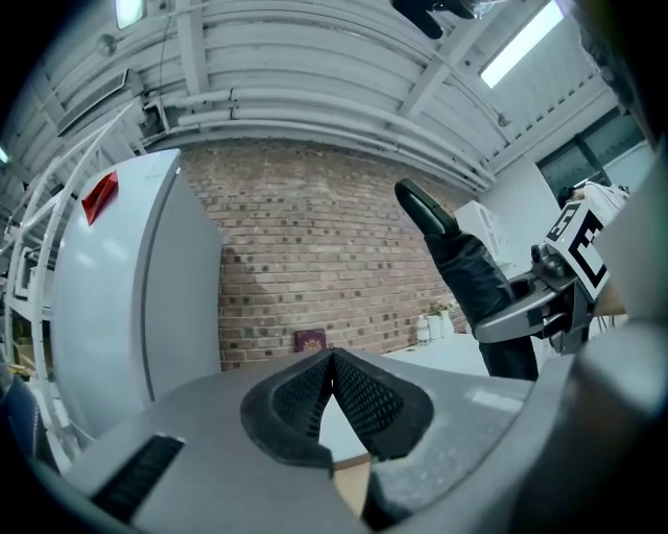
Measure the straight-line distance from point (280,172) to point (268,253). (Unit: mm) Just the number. 670
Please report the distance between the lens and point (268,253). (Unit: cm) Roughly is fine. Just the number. 90
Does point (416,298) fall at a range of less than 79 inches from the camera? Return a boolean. True
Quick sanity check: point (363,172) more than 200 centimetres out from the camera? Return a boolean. False
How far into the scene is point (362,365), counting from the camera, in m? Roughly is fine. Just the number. 0.08
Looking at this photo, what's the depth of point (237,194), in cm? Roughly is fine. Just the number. 94
